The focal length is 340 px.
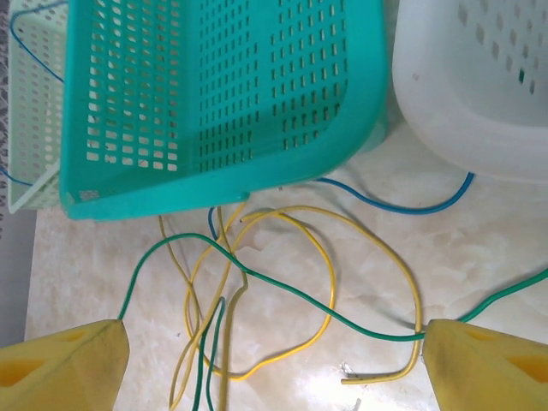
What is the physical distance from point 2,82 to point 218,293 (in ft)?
2.074

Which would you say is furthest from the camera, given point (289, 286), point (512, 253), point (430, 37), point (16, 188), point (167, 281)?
point (16, 188)

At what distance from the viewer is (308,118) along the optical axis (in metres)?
0.246

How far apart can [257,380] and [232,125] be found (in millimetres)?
211

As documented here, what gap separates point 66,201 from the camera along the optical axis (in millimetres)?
253

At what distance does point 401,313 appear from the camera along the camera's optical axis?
7.79 inches

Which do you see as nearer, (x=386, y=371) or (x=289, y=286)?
(x=386, y=371)

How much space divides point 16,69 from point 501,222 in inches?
24.27

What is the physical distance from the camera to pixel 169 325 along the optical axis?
33.4 cm

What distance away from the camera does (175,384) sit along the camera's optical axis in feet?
1.050

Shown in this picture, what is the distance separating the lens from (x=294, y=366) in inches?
9.45

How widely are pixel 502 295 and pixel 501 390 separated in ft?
0.413

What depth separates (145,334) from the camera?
1.174 ft

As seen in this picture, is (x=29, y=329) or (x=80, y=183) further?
(x=29, y=329)

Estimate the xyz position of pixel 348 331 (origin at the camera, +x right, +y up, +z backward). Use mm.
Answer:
(48, -80, -218)

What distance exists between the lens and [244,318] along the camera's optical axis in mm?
274

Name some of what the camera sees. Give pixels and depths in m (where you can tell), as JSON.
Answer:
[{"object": "green cable", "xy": [294, 290]}, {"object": "blue cable", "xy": [402, 209]}, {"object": "white basket", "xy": [479, 77], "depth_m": 0.111}]

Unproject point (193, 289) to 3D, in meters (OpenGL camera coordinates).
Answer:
(-0.075, -0.076, -0.315)
